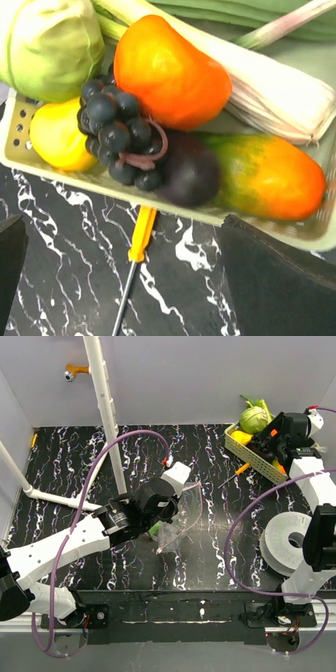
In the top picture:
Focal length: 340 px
[request] How far does the orange fruit at <168, 60> extend at its longest, in inches?
[reply] 3.2 in.
[request] In this image, is the orange fruit at <168, 60> narrower than 4.4 in? Answer yes or no.
[reply] Yes.
[request] Which has more distance from the camera: the yellow-handled screwdriver at <134, 258> or the pale cabbage at <42, 36>?
[reply] The yellow-handled screwdriver.
[request] Work out how far the orange fruit at <168, 60> is from the camera's viewpoint. Use inches.
[reply] 7.9 in.
